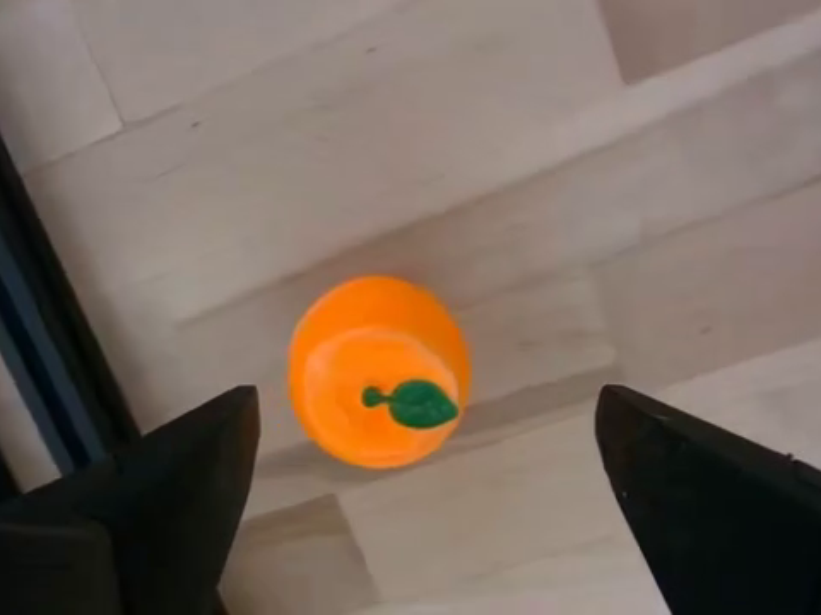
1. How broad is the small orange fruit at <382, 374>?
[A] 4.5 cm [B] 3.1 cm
[A] 4.5 cm
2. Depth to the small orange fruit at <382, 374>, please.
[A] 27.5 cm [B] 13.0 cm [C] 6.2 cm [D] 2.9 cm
[B] 13.0 cm
